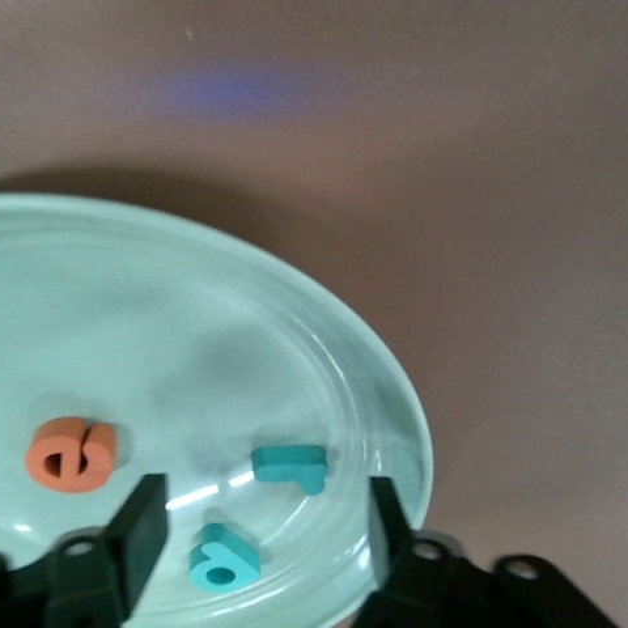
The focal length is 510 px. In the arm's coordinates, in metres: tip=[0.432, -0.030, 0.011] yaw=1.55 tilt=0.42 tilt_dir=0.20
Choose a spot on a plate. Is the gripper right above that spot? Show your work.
Plate: pixel (37, 308)
Spot straight below the gripper: (269, 482)
Offset right in the image ≈ -0.057 m
Offset up in the image ≈ 0.071 m
Image right, in the arm's axes = (cos(yaw), sin(yaw)) = (cos(1.55), sin(1.55)) = (0.021, 1.000)
Image up, in the arm's axes = (-sin(yaw), cos(yaw)) = (-1.000, 0.021)
Move = offset right × image right + offset up × image up = -0.057 × (0.021, 1.000) + 0.071 × (-1.000, 0.021) = (-0.072, -0.056) m
New position = tip + move = (0.432, -0.030) + (-0.072, -0.056) = (0.360, -0.086) m
Length of the move = √((-0.072)² + (-0.056)²) = 0.091 m
Lined up (within 0.02 m)? 0.091 ≥ 0.02, so no
